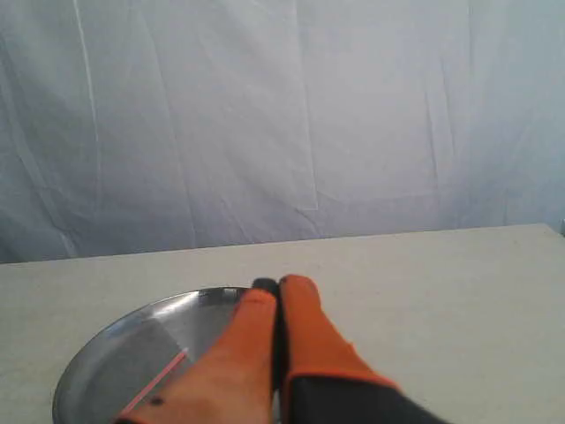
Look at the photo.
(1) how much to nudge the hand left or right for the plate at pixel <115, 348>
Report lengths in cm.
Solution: left: 18.3
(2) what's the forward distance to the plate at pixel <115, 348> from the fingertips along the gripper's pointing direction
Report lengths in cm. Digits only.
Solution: 30.2
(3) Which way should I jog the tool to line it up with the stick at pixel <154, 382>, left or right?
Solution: left
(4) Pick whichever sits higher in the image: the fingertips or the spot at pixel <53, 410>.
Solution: the fingertips
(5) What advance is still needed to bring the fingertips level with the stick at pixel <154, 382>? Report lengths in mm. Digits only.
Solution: 244
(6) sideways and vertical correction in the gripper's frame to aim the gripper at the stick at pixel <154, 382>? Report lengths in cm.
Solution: left: 12.2 / down: 25.7
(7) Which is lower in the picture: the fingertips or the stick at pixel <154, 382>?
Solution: the stick at pixel <154, 382>
